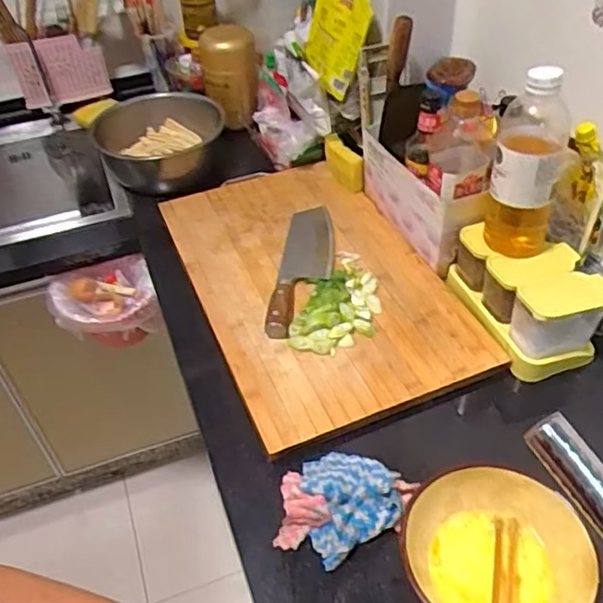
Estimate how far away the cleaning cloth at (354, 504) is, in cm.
67.9
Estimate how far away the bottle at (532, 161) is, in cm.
78.7
